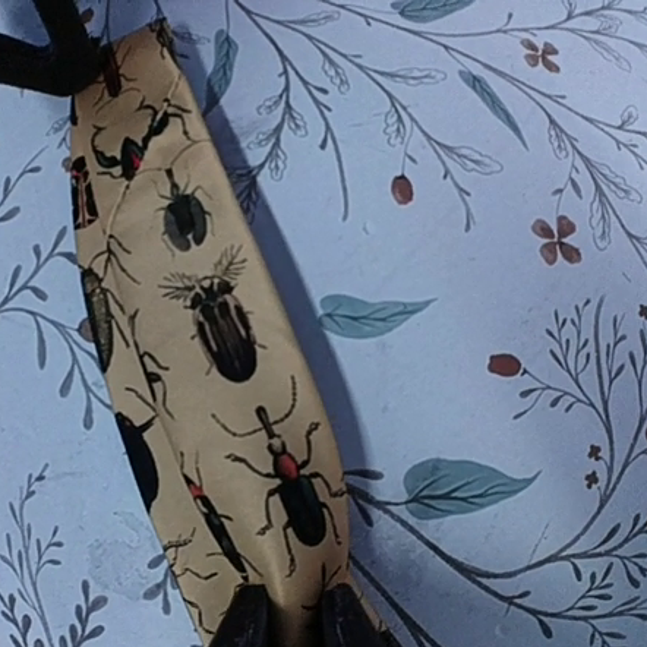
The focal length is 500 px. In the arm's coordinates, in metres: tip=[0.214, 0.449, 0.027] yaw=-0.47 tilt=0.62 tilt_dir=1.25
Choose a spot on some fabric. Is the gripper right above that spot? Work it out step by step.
Fabric: pixel (221, 420)
Where the gripper would land: (301, 583)
Gap right in the picture ≈ -0.014 m
Gap up in the picture ≈ 0.038 m
Picture right, in the arm's axes = (cos(yaw), sin(yaw)) = (cos(-0.47), sin(-0.47)) = (0.892, -0.453)
Picture up, in the arm's axes = (-sin(yaw), cos(yaw)) = (0.453, 0.892)
Move = gap right × picture right + gap up × picture up = -0.014 × (0.892, -0.453) + 0.038 × (0.453, 0.892) = (0.005, 0.040) m
Target = tip + move = (0.214, 0.449) + (0.005, 0.040) = (0.219, 0.489) m
Distance to move = √(0.005² + 0.040²) = 0.040 m
Lined up (within 0.02 m)? 0.040 ≥ 0.02, so no
